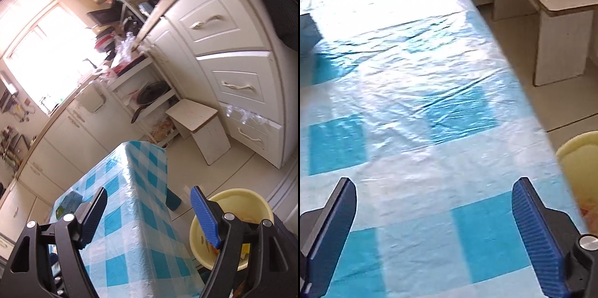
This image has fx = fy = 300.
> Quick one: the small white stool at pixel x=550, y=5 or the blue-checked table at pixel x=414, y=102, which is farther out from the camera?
The more distant is the small white stool.
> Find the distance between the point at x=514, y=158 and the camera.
It's 0.224 metres away.
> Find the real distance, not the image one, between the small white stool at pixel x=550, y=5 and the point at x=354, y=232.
Around 0.642 metres.
